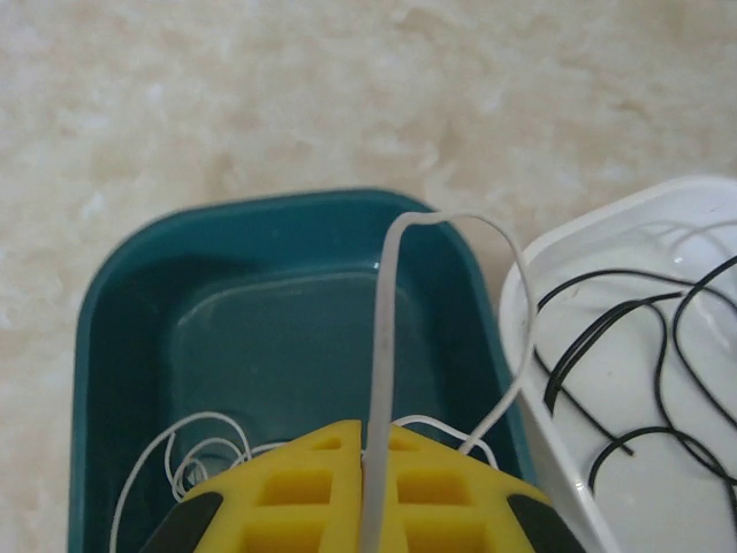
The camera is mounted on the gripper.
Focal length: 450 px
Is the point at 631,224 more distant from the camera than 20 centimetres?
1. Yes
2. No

1. Yes

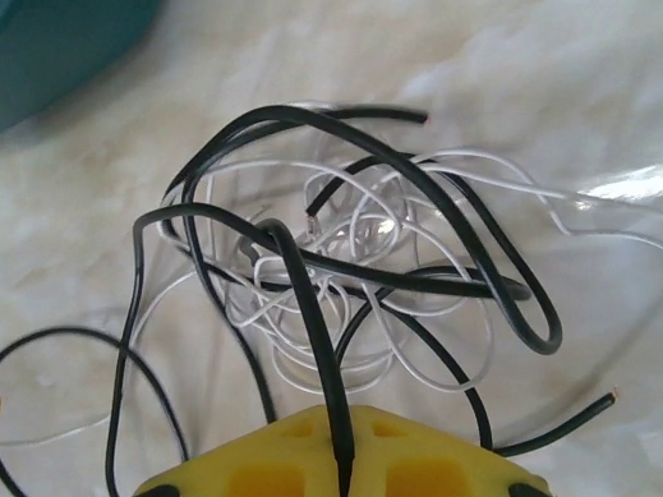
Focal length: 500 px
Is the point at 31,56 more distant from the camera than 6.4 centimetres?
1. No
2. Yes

2. Yes

